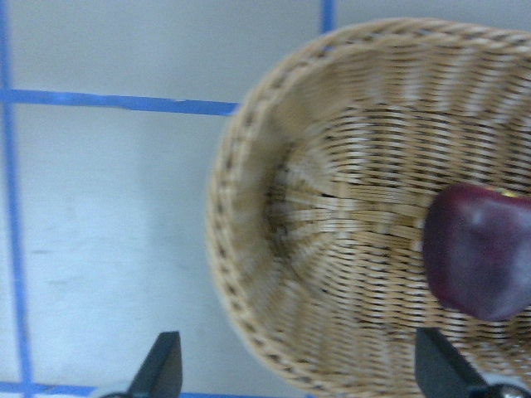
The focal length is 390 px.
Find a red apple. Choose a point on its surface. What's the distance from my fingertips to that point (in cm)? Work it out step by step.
Where the fingertips would meet: pixel (295, 337), depth: about 16.0 cm
Red apple: pixel (476, 240), depth: about 24.0 cm
Forward = object depth - fingertip depth = 24.0 - 16.0 = 8.0 cm
Right of the fingertips: about 11.8 cm
Down from the fingertips: about -3.2 cm
Straight-line distance = sqrt(forward^2 + right^2 + down^2) = sqrt(8.0^2 + 11.8^2 + (-3.2)^2) = 14.6 cm
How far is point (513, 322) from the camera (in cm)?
29.8
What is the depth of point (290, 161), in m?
0.283
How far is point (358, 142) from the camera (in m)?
0.279
